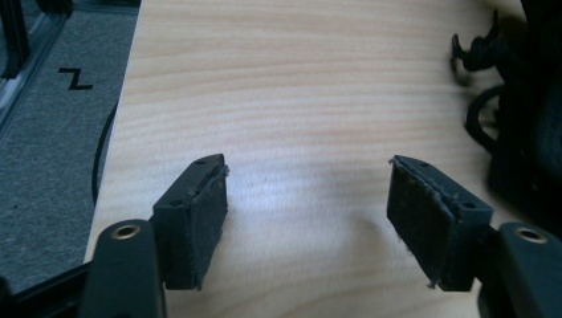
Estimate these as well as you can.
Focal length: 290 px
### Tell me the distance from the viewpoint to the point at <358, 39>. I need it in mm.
171

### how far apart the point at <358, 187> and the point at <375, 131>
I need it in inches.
1.3

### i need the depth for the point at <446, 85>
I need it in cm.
16.0

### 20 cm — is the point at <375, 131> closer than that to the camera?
yes

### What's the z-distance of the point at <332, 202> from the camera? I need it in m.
0.117

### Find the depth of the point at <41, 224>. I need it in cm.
79.3

